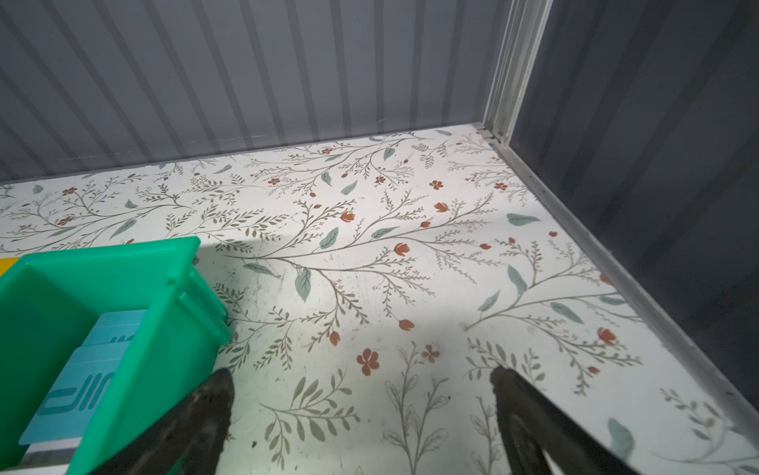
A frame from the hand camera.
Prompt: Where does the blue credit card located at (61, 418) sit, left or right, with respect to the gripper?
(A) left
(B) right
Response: A

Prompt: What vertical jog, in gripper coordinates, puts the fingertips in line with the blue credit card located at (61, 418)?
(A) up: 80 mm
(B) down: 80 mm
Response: B

